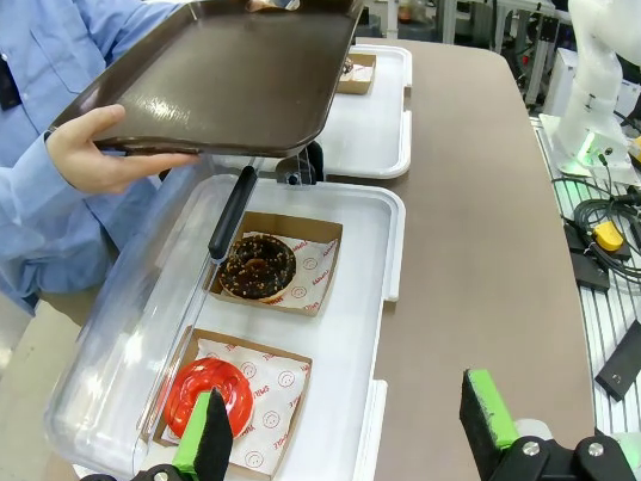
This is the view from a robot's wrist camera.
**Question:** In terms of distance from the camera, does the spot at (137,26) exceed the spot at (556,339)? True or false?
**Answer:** true

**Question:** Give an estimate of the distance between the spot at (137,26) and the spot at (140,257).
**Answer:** approximately 14.6 inches

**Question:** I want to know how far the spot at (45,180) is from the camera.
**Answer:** approximately 13.2 inches

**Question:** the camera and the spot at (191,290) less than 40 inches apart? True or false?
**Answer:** true

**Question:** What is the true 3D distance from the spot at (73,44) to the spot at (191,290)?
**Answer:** approximately 16.0 inches

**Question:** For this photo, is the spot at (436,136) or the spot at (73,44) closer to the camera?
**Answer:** the spot at (73,44)

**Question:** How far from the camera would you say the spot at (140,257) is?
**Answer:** approximately 20.2 inches

